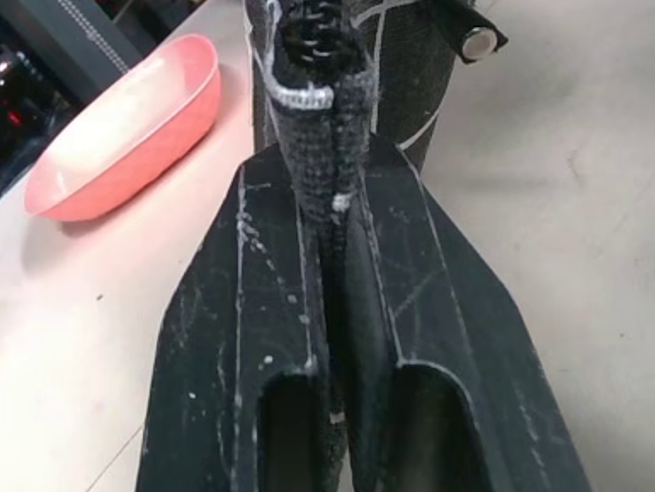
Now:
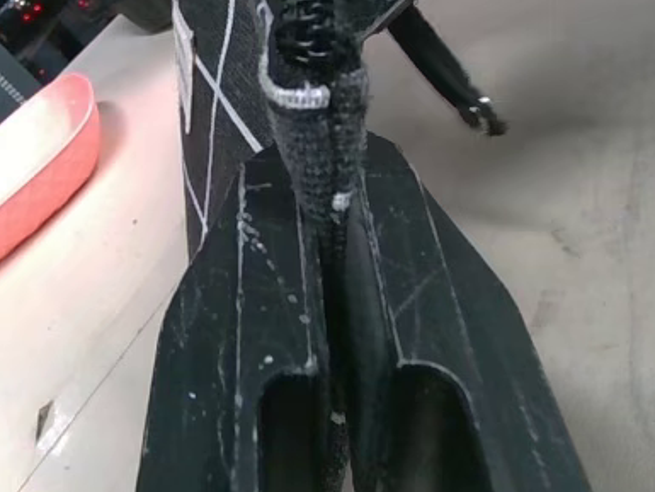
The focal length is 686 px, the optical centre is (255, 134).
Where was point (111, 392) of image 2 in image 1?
hidden
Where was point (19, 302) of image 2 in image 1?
[150, 237]
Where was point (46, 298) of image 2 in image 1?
[179, 234]
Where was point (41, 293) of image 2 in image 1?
[173, 229]
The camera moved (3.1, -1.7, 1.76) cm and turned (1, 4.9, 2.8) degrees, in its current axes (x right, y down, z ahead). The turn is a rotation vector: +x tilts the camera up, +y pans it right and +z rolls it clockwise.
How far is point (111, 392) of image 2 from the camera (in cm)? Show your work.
In image 1: hidden, so can't triangulate
Depth ≈ 21.4 cm
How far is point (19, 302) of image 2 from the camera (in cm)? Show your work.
In image 1: (150, 237)
Lens distortion: small
Corrected for the turn = (150, 237) rotated by (-1, -4.9, -2.8) degrees = (94, 258)
Disparity in x = 94 - 19 = 75 px
Pixels from centre = 94 - 255 = -161 px
Depth = (focal length * move right - pixels from centre * move ahead) / disparity = (686 * 3.1 - (-161) * 1.76) / 75 = (2126.6 - (-283.36)) / 75 = 2409.96 / 75 = 32.1 cm
